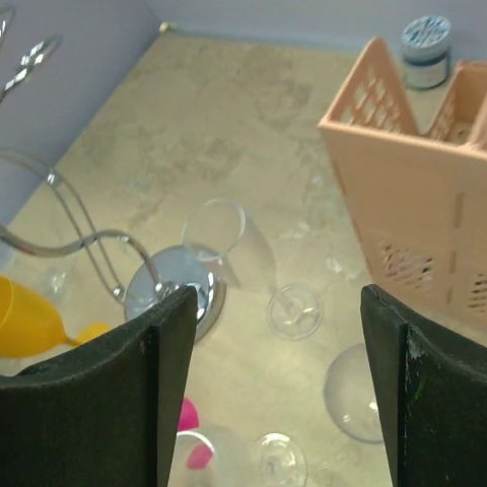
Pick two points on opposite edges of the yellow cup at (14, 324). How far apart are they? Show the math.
Physical size ≈ 7.7 cm
Edges: (9, 357), (22, 286)
Apparent size = √((22 - 9)² + (357 - 286)²) = 72 px
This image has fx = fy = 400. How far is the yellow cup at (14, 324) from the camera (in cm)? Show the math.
Distance from the camera = focal length × physical size / apparent size = 400 × 7.7 / 72 = 42.8 cm
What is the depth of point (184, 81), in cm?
75.5
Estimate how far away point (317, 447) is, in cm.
40.5
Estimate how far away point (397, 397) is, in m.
0.104
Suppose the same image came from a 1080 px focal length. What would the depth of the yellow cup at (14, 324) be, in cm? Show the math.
Distance from the camera = focal length × physical size / apparent size = 1080 × 7.7 / 72 = 115.5 cm
